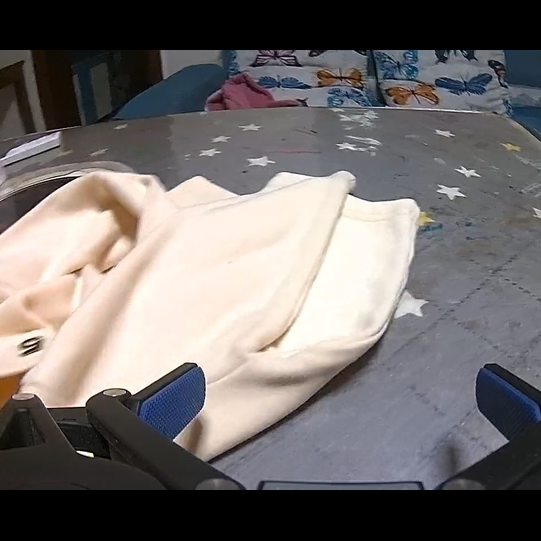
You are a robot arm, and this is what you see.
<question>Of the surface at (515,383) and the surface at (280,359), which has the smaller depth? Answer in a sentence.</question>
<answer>The surface at (515,383) sits closer.</answer>
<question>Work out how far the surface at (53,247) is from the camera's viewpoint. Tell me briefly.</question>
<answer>Looks like 10.2 inches.</answer>
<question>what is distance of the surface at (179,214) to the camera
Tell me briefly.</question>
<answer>Approximately 10.3 inches.</answer>
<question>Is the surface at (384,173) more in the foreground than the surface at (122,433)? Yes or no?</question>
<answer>No</answer>
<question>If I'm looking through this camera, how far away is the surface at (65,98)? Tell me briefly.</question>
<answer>Roughly 89.7 inches.</answer>
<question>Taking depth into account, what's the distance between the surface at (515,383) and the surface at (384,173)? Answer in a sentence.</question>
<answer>It's about 12.3 inches.</answer>
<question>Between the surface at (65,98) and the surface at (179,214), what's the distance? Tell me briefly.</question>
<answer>102.2 inches</answer>
